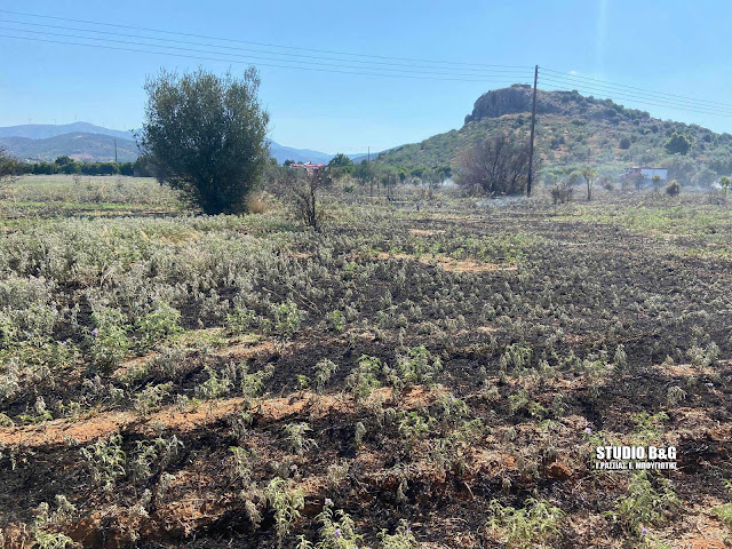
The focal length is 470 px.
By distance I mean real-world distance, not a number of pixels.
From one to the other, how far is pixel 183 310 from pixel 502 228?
45.7 ft

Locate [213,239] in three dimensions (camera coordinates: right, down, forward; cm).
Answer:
(-366, -84, 1115)

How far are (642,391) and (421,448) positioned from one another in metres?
2.59

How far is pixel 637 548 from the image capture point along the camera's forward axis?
2809 mm

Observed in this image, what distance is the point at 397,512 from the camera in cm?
316

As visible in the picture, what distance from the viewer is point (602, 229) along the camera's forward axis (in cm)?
1834

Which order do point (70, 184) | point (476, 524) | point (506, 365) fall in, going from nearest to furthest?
point (476, 524) < point (506, 365) < point (70, 184)

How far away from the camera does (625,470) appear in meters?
3.55

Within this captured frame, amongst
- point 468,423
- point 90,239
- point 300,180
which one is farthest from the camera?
point 300,180

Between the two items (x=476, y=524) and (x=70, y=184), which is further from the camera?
(x=70, y=184)

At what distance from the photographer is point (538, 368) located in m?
5.30

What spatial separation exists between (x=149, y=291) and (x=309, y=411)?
4.39 metres

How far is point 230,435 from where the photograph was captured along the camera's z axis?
12.6ft

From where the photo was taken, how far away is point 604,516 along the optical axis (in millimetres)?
3148

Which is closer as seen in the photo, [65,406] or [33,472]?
[33,472]

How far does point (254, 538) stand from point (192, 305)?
5.01m

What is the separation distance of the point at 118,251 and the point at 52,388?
4957 millimetres

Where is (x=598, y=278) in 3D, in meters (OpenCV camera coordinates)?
(4.91, 0.08, 9.81)

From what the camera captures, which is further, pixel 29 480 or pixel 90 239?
pixel 90 239

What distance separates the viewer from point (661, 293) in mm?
8844

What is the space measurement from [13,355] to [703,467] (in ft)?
22.2

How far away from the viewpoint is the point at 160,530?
118 inches

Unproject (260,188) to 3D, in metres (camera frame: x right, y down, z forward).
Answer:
(-4.85, -3.96, 21.33)
